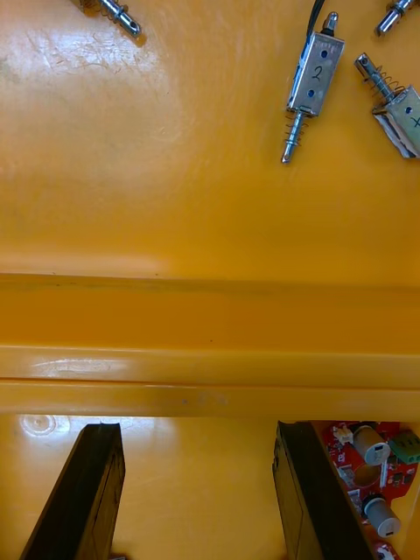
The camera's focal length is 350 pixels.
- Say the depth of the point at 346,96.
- About 16.0 centimeters.
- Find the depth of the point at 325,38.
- About 13.9 centimeters.
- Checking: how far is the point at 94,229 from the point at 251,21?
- About 12.1 centimeters.
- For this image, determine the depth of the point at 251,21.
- About 15.0 centimeters.
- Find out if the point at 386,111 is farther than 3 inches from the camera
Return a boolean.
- True
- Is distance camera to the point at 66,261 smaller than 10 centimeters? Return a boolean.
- False
